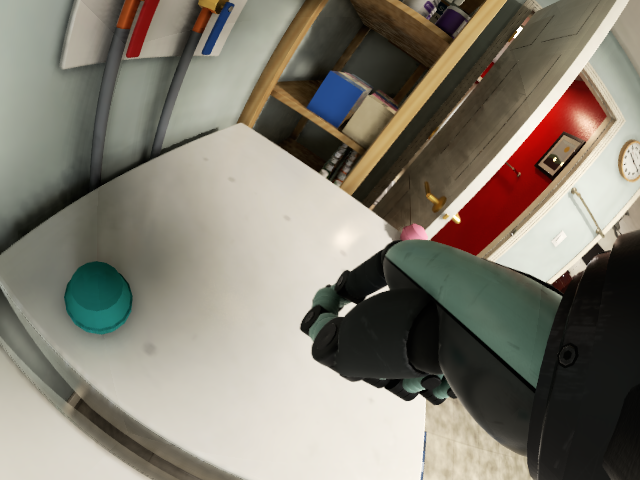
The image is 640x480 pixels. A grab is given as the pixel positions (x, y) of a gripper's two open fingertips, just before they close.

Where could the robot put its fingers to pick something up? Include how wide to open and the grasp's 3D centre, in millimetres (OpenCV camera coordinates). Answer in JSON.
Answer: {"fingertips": [[54, 307], [143, 297]], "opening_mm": 87, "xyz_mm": [-190, 54, 189]}

